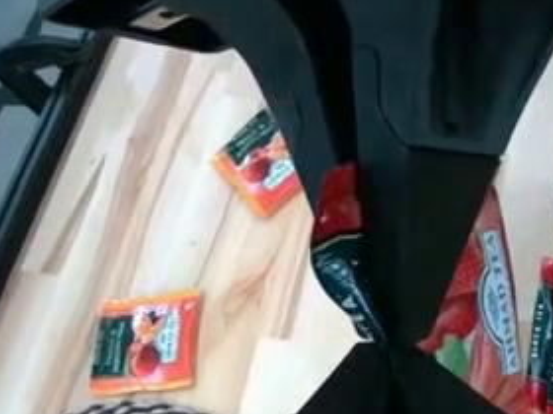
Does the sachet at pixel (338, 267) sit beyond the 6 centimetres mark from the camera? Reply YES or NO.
YES.
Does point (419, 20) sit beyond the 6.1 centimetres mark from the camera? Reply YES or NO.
YES.
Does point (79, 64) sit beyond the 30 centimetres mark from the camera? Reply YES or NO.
YES.
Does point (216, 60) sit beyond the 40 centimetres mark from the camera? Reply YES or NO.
YES.
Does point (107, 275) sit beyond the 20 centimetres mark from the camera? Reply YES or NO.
YES.
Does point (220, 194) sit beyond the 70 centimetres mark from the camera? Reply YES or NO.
NO.
